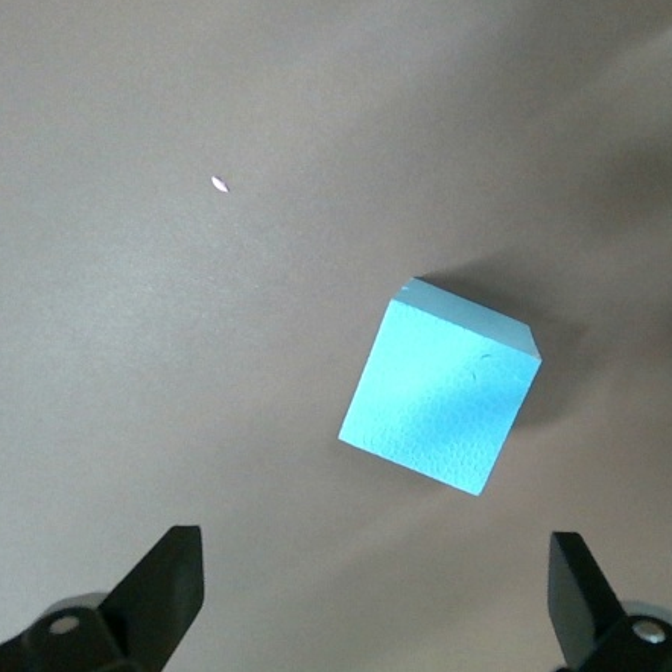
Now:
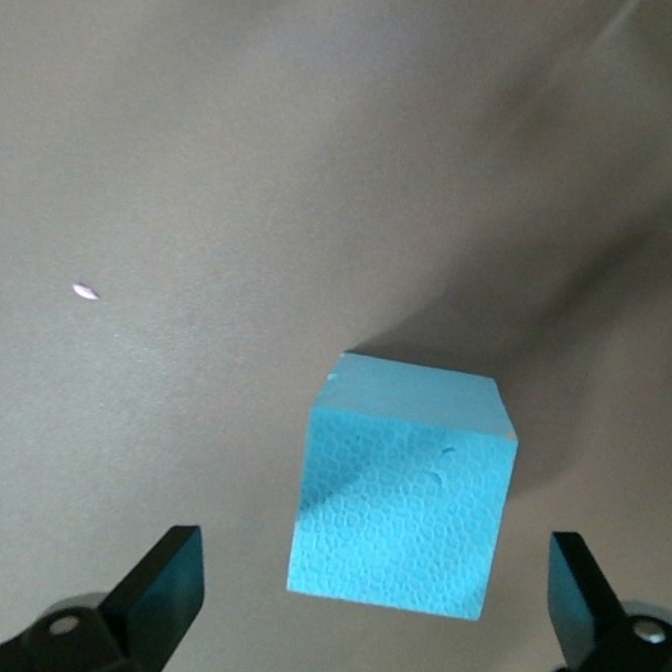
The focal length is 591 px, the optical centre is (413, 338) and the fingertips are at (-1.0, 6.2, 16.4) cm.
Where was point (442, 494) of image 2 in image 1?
[475, 388]
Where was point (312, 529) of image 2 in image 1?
[369, 394]
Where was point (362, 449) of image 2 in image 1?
[422, 340]
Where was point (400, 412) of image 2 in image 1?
[455, 320]
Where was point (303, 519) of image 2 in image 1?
[364, 385]
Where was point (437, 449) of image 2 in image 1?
[478, 353]
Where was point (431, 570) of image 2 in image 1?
[451, 447]
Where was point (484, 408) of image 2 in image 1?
[519, 336]
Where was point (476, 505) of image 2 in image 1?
[498, 403]
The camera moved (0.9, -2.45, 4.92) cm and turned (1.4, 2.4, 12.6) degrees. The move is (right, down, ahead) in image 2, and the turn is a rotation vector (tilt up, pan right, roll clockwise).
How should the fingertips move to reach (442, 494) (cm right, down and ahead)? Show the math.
Same point in image 1: (475, 388)
Lens distortion: small
With the camera's turn undone = (475, 388) rotated by (-1.4, -2.4, -12.6) degrees = (461, 390)
Disparity in y = 390 − 494 = -104 px
Pixels from centre = 390 − 338 = 52 px
Depth = (focal length × move down − pixels from centre × move ahead) ÷ disparity = (591 × (-2.45) − 52 × 4.92) ÷ (-104) = (-1447.95 − 255.84) ÷ (-104) = -1703.79 ÷ (-104) = 16.4 cm
Right of the camera = (x − centre x) × depth ÷ focal length = (442 − 413) × 16.4 ÷ 591 = 0.8 cm
Down from the camera = (y − centre y) × depth ÷ focal length = (494 − 338) × 16.4 ÷ 591 = 4.3 cm
From the fingertips = (right, down, depth) − fingertips = (0.8, 4.3, 16.4) − (-1.0, 6.2, 16.4) = (1.8, -1.9, 0.0) cm
Is that point where the fingertips would close? no
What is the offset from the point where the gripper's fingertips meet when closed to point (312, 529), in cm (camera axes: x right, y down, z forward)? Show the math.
Same point in image 1: (369, 394)
Lens distortion: small
With the camera's turn undone = (369, 394) rotated by (-1.4, -2.4, -12.6) degrees = (359, 420)
Disparity in y = 420 − 529 = -109 px
Pixels from centre = 420 − 338 = 82 px
Depth = (focal length × move down − pixels from centre × move ahead) ÷ disparity = (591 × (-2.45) − 82 × 4.92) ÷ (-109) = (-1447.95 − 403.44) ÷ (-109) = -1851.39 ÷ (-109) = 17.0 cm
Right of the camera = (x − centre x) × depth ÷ focal length = (312 − 413) × 17.0 ÷ 591 = -2.9 cm
Down from the camera = (y − centre y) × depth ÷ focal length = (529 − 338) × 17.0 ÷ 591 = 5.5 cm
From the fingertips = (right, down, depth) − fingertips = (-2.9, 5.5, 17.0) − (-1.0, 6.2, 16.4) = (-1.9, -0.7, 0.6) cm
Is that point where the fingertips would close? maybe
